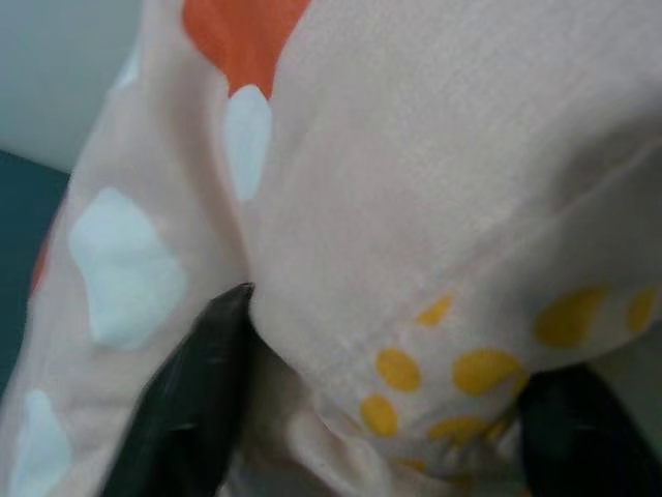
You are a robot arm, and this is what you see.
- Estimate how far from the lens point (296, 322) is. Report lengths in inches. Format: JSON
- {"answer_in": 3.0}
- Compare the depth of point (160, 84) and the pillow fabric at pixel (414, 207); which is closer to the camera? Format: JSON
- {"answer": "pillow fabric at pixel (414, 207)"}
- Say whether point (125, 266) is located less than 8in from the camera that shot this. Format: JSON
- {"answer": true}
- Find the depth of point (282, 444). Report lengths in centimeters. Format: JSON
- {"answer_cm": 8.6}
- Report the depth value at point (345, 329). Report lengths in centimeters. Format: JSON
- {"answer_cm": 6.7}
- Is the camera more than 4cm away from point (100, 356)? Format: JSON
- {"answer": true}
